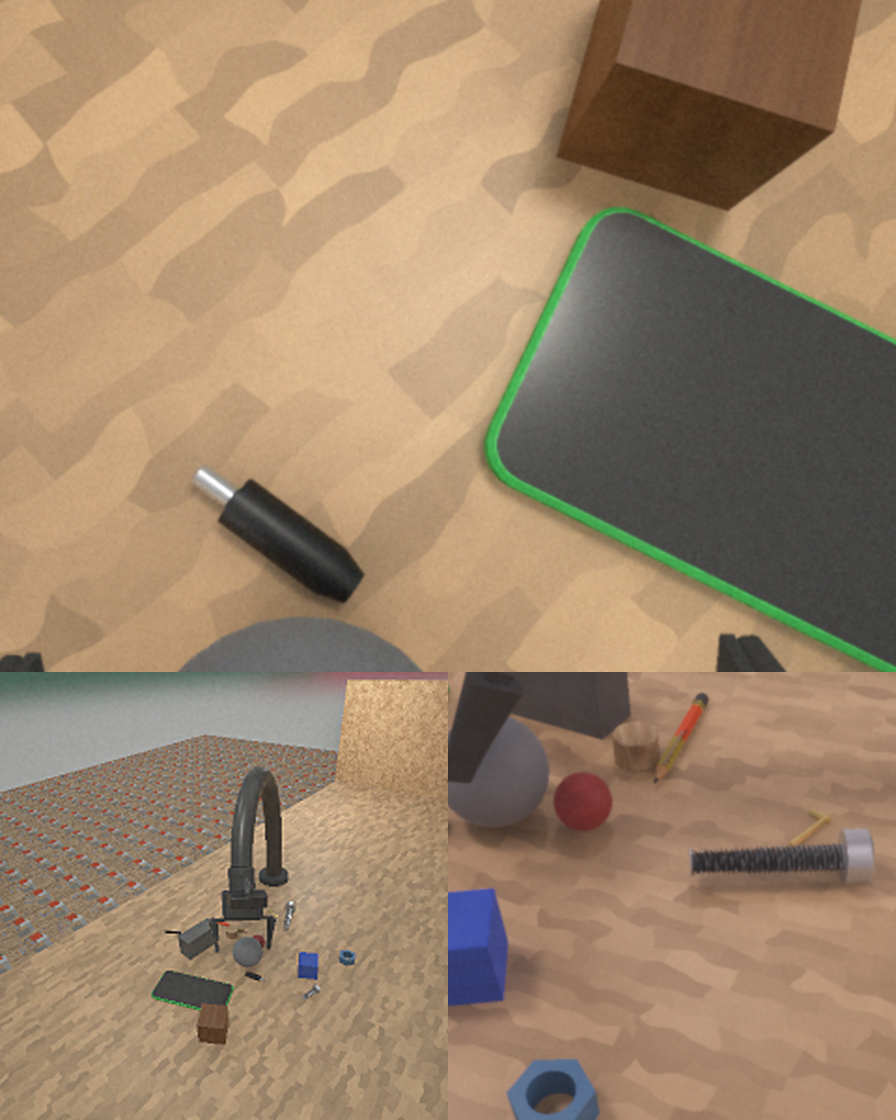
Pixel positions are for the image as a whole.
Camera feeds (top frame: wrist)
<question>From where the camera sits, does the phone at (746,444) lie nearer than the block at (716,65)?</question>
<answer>No.</answer>
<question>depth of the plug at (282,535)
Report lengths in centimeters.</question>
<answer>18.1 cm.</answer>
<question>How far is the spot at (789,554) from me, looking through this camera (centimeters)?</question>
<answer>19.9 cm.</answer>
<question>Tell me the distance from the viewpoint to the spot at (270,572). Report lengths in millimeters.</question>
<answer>191 mm.</answer>
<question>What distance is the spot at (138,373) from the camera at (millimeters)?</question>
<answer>196 mm.</answer>
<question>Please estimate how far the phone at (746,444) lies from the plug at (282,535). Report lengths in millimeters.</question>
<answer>114 mm.</answer>
